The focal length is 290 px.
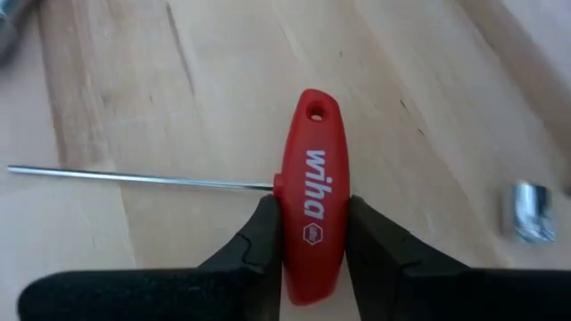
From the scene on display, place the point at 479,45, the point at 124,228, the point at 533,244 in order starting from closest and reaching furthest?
the point at 124,228, the point at 533,244, the point at 479,45

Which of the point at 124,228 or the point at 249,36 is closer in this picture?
the point at 124,228

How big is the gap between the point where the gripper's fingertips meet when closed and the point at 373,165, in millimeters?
33

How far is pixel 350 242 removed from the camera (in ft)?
0.300

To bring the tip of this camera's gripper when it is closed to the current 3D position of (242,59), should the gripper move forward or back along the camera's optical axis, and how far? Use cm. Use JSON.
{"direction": "forward", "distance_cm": 2.1}

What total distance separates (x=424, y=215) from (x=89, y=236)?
12.7 centimetres

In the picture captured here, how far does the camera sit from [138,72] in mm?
121

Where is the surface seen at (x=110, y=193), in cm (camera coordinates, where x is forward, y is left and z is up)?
(10.4, 6.5, -1.2)

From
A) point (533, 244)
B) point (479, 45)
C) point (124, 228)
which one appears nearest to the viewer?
point (124, 228)

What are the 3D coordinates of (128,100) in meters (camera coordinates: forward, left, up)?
(0.116, 0.065, 0.025)

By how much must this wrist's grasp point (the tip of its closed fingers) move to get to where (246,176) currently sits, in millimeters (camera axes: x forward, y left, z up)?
(4, 27, 12)

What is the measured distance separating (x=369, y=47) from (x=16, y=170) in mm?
156

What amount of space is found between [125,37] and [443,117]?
0.149m

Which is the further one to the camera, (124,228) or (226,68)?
(226,68)

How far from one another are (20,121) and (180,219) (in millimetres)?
72

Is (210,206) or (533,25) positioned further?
(533,25)

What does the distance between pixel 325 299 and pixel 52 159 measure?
0.111m

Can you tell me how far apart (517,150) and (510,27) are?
7.7cm

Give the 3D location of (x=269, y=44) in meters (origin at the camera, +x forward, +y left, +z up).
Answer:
(0.135, 0.009, 0.055)

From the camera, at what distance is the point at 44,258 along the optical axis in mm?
95

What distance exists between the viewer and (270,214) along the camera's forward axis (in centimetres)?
8.6

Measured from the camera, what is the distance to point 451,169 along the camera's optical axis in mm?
127

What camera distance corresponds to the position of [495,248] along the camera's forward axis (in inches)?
4.67

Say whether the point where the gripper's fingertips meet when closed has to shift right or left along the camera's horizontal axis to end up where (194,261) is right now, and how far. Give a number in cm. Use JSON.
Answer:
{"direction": "left", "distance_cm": 4.4}

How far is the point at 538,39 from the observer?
161mm

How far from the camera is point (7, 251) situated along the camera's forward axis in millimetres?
94

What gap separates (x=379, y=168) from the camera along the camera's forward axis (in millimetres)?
122
